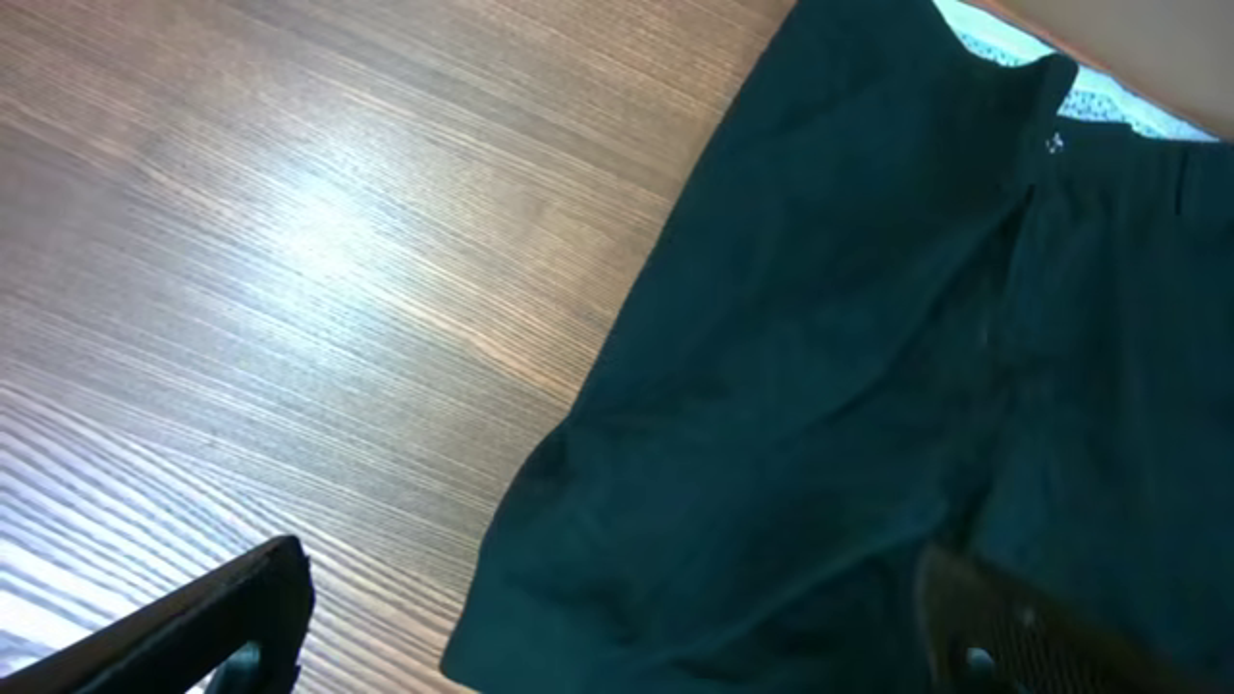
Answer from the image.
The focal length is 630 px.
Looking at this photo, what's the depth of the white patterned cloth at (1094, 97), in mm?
422 mm
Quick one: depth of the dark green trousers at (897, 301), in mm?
380 mm
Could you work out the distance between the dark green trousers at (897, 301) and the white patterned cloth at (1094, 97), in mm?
215 mm
